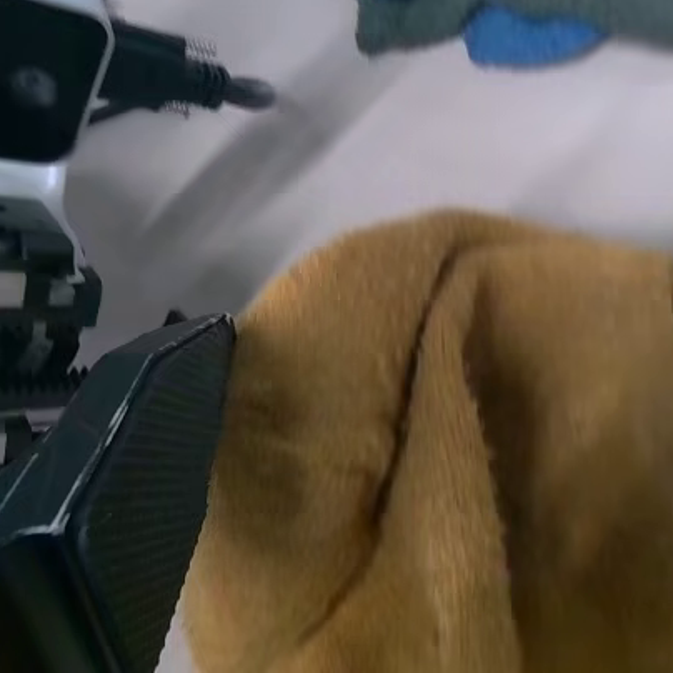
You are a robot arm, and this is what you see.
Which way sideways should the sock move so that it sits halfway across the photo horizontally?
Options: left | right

left

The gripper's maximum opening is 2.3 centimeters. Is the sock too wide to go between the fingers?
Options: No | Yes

No

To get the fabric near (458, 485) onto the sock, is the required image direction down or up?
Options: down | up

up

